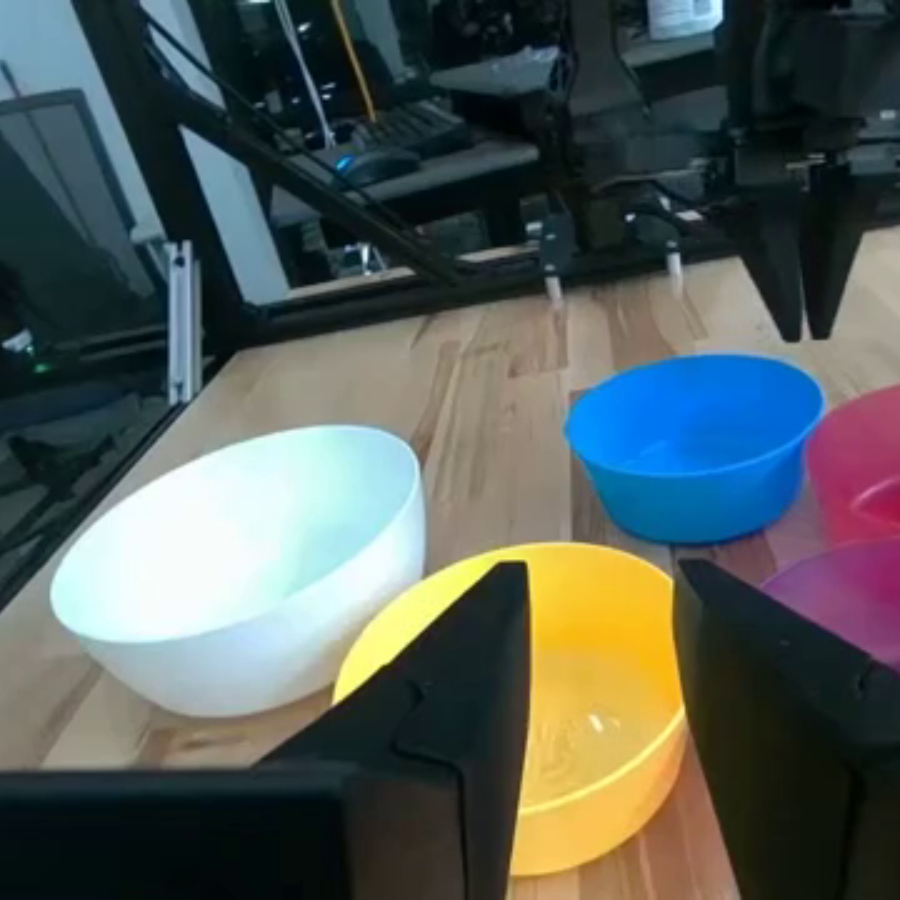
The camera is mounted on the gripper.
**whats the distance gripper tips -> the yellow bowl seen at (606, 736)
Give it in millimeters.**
Roughly 183 mm.

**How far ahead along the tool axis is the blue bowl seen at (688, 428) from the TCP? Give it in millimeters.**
Roughly 318 mm.

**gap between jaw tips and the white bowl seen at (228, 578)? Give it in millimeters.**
Roughly 331 mm.

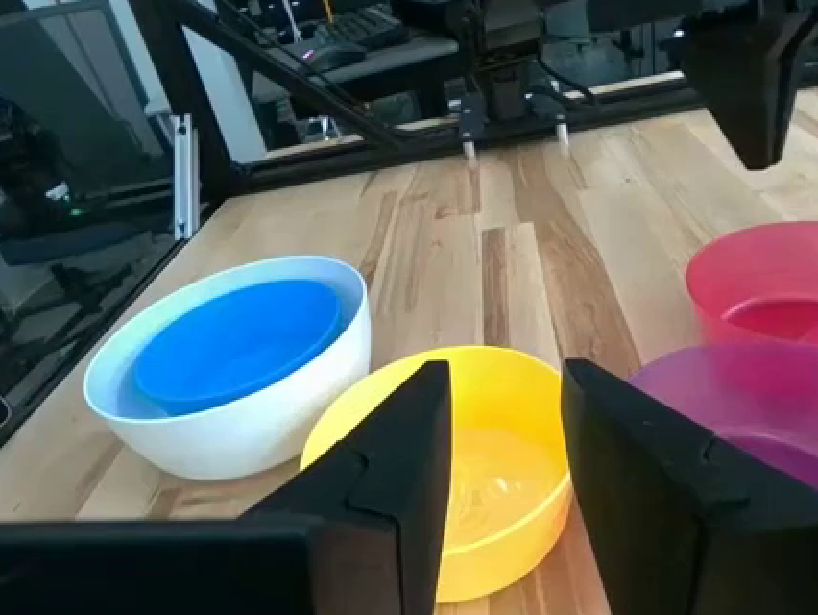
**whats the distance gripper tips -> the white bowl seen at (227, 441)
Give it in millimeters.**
Roughly 231 mm.

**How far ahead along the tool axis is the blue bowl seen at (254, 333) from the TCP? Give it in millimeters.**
Roughly 275 mm.

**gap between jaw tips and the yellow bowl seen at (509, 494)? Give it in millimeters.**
Roughly 183 mm.

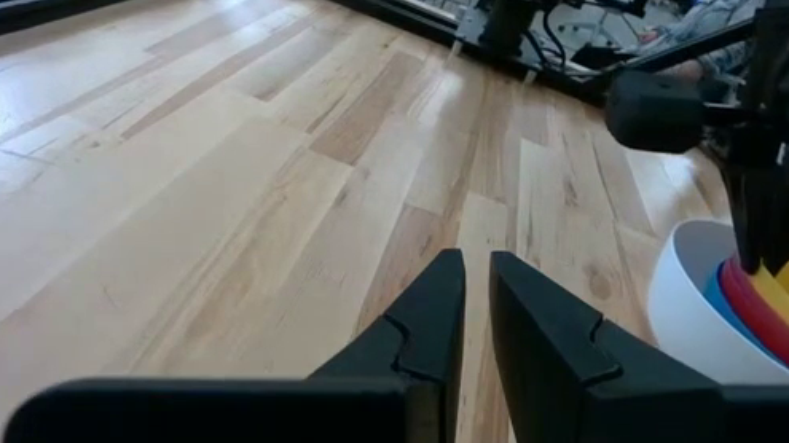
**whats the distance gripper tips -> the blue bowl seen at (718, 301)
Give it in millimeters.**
Roughly 266 mm.

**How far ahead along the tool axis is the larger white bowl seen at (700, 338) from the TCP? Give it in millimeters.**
Roughly 148 mm.

